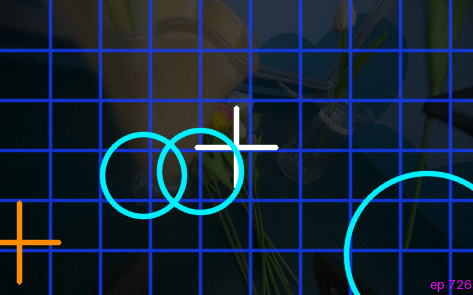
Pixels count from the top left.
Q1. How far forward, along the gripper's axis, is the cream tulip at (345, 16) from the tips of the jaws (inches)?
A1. 11.0 inches in the pointing direction.

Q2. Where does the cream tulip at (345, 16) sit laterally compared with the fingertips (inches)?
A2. Best guess: 7.3 inches right.

